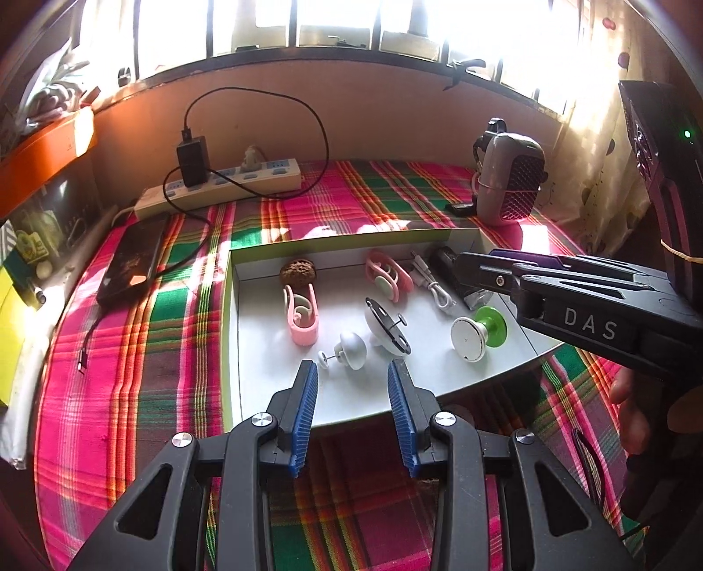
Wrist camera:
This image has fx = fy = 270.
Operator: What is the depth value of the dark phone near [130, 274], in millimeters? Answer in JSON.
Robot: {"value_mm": 207}
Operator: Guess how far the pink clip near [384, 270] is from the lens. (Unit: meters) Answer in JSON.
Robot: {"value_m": 0.230}
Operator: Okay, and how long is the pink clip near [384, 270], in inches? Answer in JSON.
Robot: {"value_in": 1.6}
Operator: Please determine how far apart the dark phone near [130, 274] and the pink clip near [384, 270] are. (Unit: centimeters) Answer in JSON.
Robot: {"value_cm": 25.3}
